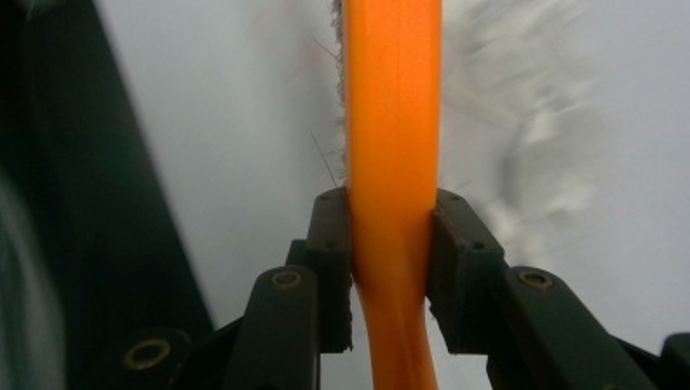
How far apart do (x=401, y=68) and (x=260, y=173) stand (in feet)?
0.470

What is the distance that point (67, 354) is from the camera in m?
0.212

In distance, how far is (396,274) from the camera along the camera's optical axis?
3.63 inches

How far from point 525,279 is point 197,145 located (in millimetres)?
195

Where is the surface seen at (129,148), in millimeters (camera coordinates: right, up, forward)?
(-126, 27, 223)

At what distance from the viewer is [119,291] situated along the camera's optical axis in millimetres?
213

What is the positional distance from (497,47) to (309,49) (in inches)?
4.18

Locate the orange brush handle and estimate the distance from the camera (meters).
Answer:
[394, 121], 0.086 meters

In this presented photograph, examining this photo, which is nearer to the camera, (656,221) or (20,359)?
(656,221)

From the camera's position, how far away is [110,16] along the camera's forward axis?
0.235 metres

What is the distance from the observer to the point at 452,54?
21.1 centimetres

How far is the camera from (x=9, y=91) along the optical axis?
23.5 centimetres

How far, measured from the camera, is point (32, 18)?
0.240 metres

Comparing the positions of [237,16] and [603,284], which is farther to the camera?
[237,16]

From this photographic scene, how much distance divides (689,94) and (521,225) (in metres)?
0.112

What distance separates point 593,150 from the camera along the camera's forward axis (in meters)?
0.196

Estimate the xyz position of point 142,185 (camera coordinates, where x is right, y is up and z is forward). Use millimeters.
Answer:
(-117, 6, 219)

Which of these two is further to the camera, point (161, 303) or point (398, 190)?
point (161, 303)
